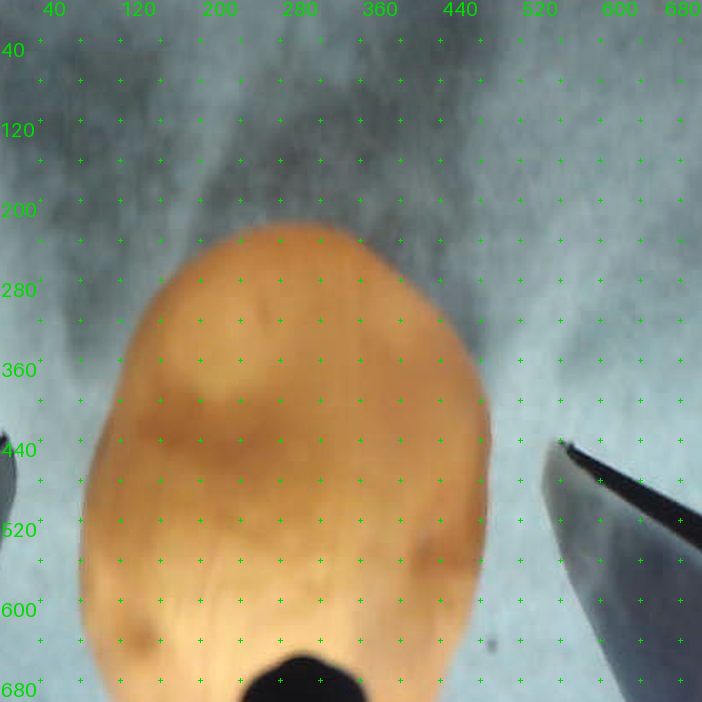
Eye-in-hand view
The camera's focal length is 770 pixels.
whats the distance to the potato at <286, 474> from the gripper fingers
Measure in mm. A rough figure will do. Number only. 42
